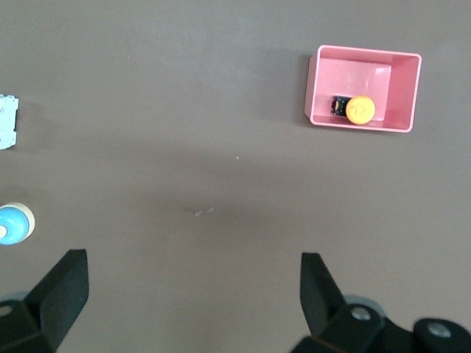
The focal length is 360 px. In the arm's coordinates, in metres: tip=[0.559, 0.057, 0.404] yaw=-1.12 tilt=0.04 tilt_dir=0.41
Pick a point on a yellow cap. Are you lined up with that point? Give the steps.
Yellow cap: at (361, 107)
Going straight down, the gripper lands at: (211, 148)
Gap right in the picture ≈ 0.204 m
Gap up in the picture ≈ 0.062 m
Picture right, in the arm's axes = (cos(yaw), sin(yaw)) = (cos(-1.12), sin(-1.12)) = (0.436, -0.900)
Picture up, in the arm's axes = (-sin(yaw), cos(yaw)) = (0.900, 0.436)
Move = gap right × picture right + gap up × picture up = 0.204 × (0.436, -0.900) + 0.062 × (0.900, 0.436) = (0.145, -0.157) m
New position = tip + move = (0.559, 0.057) + (0.145, -0.157) = (0.704, -0.100) m
Length of the move = √(0.145² + (-0.157)²) = 0.214 m
Lined up (within 0.02 m)? 0.214 ≥ 0.02, so no
